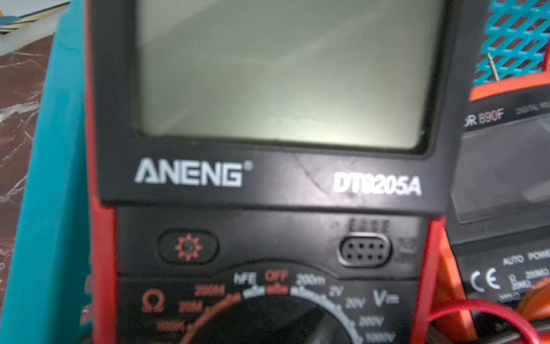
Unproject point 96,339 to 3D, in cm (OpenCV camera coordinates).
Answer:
(-4.1, 3.6, 6.2)

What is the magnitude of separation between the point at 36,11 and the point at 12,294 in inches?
9.19

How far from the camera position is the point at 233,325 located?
6.4cm

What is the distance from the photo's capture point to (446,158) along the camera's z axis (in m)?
0.065

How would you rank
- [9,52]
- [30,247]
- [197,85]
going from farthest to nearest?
[9,52] > [30,247] > [197,85]

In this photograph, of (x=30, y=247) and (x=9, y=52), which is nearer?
(x=30, y=247)

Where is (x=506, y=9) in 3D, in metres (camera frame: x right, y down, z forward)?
(0.125, -0.083, 0.156)

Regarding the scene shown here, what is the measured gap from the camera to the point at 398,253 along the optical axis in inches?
2.69

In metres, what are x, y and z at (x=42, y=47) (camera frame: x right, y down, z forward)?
(-0.180, -0.089, 0.200)

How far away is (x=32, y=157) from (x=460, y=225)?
159 millimetres

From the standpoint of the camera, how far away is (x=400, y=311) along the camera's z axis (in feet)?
0.233

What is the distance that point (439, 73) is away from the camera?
0.062 metres

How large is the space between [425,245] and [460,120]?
1.11 inches

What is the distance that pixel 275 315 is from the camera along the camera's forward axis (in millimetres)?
65

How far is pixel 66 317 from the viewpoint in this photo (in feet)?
0.307

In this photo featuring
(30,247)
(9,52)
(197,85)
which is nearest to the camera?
(197,85)

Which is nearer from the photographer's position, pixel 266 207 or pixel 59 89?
pixel 266 207

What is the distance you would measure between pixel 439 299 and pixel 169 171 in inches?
4.32

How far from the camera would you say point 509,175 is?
0.367 feet

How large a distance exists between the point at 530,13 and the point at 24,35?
1.125 feet

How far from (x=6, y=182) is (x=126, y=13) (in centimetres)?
21.3

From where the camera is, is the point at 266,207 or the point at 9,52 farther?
the point at 9,52

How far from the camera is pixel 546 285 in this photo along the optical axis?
0.348ft
